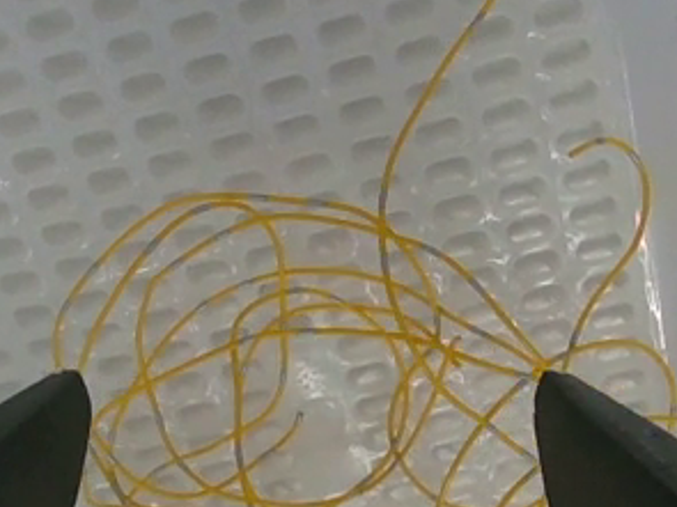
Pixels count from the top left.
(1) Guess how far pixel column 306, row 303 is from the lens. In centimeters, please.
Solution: 22.3 centimeters
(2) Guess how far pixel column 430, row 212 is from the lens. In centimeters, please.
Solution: 21.5 centimeters
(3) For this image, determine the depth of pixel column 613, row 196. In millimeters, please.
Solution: 213 millimeters
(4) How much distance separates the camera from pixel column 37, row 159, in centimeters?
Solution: 21.2 centimeters
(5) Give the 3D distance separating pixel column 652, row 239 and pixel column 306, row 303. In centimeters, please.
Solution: 8.5 centimeters
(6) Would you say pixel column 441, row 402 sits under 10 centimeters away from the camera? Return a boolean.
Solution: false
